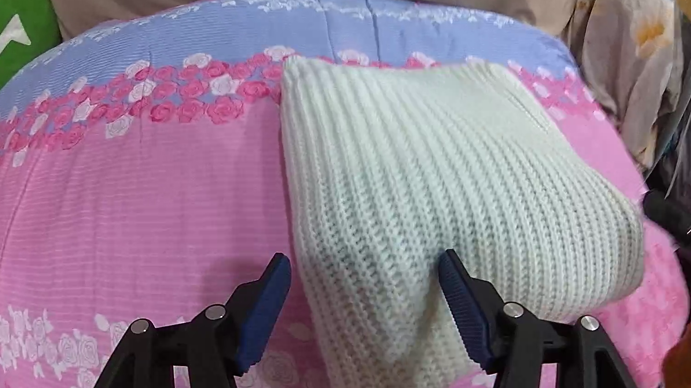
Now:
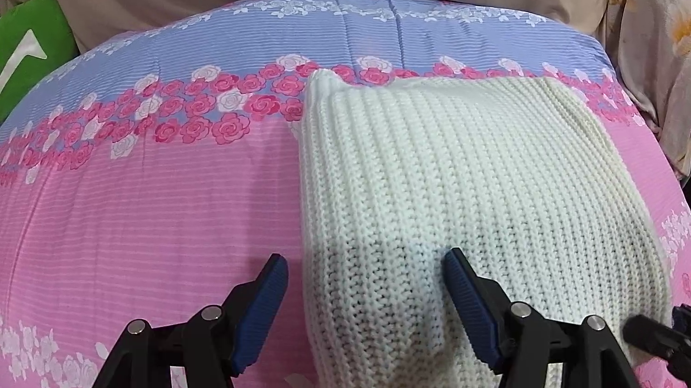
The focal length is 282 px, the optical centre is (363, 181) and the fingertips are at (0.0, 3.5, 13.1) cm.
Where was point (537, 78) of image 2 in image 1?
[501, 74]
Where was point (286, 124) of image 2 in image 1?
[276, 107]
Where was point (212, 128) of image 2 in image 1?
[207, 109]
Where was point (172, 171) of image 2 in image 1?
[171, 146]
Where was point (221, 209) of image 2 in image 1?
[223, 182]
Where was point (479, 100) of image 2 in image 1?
[446, 89]
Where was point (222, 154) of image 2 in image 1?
[220, 132]
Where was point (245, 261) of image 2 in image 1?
[247, 228]
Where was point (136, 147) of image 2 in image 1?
[132, 127]
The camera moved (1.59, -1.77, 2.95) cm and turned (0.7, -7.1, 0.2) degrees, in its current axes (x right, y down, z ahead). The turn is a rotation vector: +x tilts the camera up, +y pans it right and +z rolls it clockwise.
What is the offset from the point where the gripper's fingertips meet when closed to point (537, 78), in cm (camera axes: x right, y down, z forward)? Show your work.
In image 1: (501, 74)
Lens distortion: too large to triangulate
Depth ~ 19.9 cm
Right of the camera ~ 15.2 cm
Down from the camera ~ -8.9 cm
From the fingertips = (right, down, depth) - fingertips = (15.2, -8.9, 19.9) - (0.0, 3.5, 13.1) = (15.2, -12.4, 6.8) cm
If I closed now, would that point be between the fingertips? no
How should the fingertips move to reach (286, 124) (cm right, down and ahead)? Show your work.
In image 1: (276, 107)
Lens distortion: small
With the camera's turn undone = (276, 107) rotated by (-0.7, 7.1, -0.2) degrees = (313, 113)
Disparity in x = 313 - 286 = 27 px
Pixels from centre = 313 - 363 = -50 px
Depth = (focal length * move right - pixels from centre * move ahead) / disparity = (282 * 1.59 - (-50) * 2.95) / 27 = (448.38 - (-147.5)) / 27 = 595.88 / 27 = 22.1 cm
Right of the camera ~ -6.3 cm
Down from the camera ~ -4.6 cm
From the fingertips = (right, down, depth) - fingertips = (-6.3, -4.6, 22.1) - (0.0, 3.5, 13.1) = (-6.3, -8.1, 9.0) cm
If I closed now, would that point be between the fingertips? no
